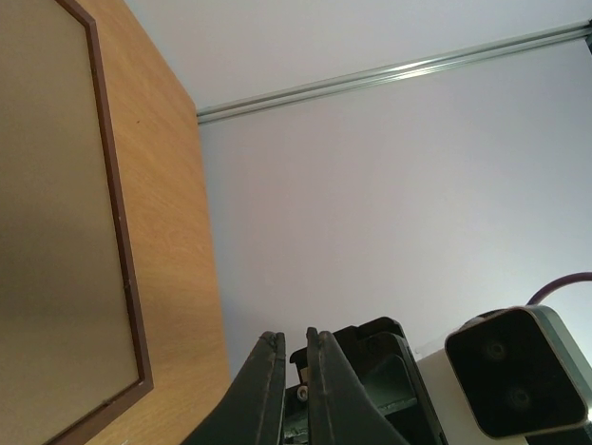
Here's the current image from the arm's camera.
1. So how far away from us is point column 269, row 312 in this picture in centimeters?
approx. 78.4cm
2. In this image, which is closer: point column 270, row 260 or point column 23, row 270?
point column 23, row 270
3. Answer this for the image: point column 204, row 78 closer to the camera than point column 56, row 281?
nope
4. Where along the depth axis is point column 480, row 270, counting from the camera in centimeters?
approx. 75.1cm
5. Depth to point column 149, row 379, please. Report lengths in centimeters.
approx. 40.4cm
